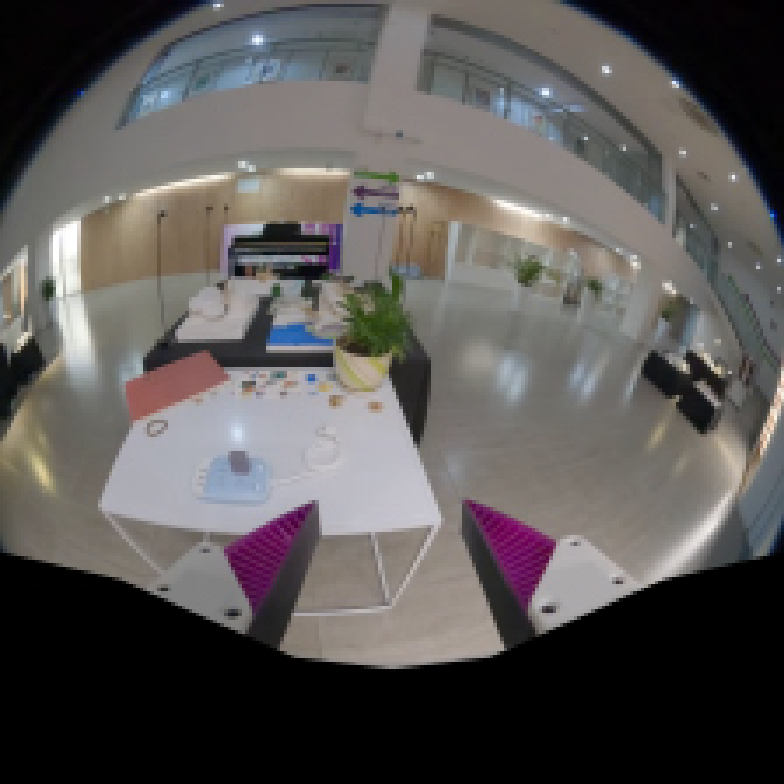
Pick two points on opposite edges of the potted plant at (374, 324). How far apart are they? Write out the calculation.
Real size ≈ 32.1 cm
Opposite edges: (365, 391), (380, 284)
Size in pixels = √((380 - 365)² + (391 - 284)²) = 108 px
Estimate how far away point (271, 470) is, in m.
0.645
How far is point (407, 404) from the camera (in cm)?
135.3
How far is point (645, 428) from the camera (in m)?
2.620
